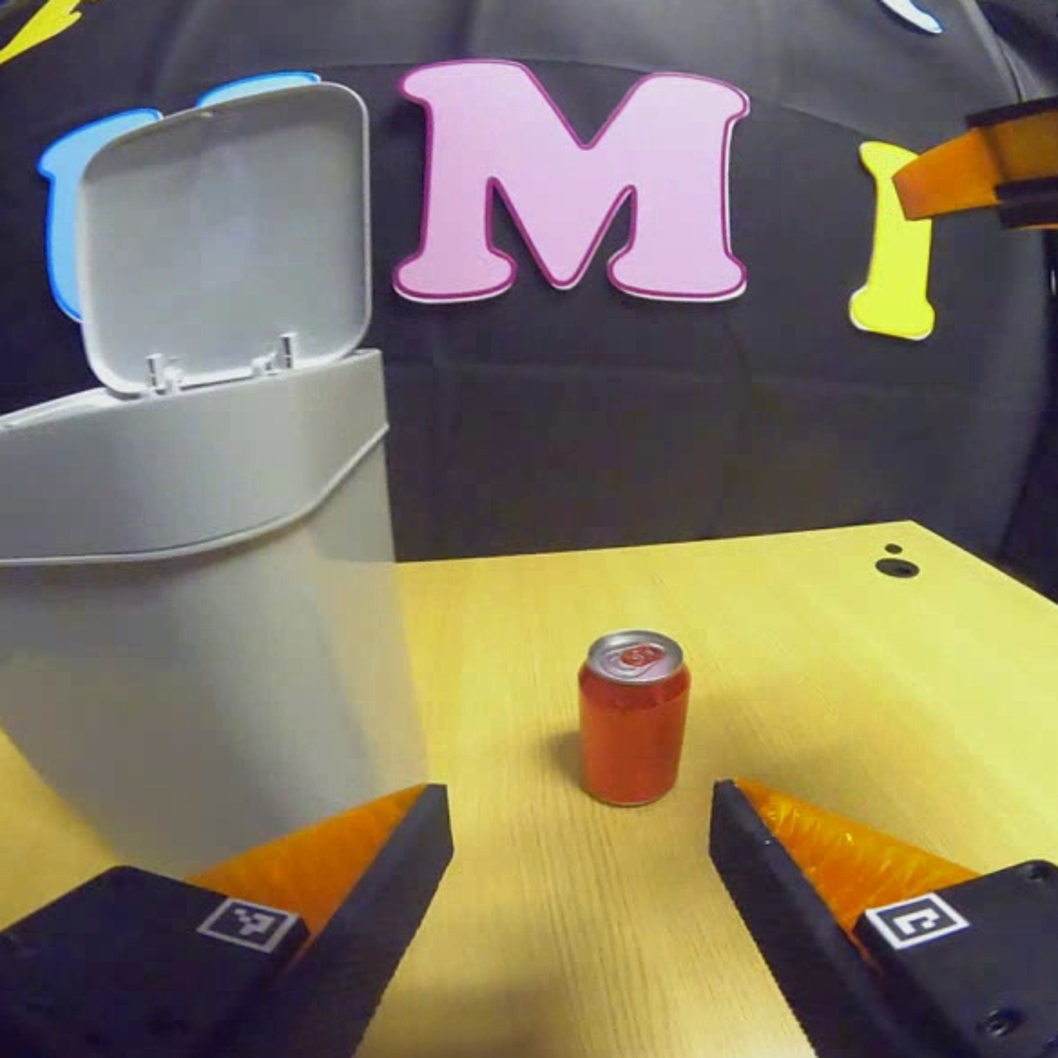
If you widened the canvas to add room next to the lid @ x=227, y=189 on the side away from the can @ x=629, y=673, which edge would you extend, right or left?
Left
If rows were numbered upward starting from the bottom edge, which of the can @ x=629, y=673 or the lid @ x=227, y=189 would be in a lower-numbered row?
The can
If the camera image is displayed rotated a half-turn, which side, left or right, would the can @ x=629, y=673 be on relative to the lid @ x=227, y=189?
Left
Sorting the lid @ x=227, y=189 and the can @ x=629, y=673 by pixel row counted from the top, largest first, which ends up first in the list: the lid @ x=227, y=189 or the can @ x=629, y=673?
The can
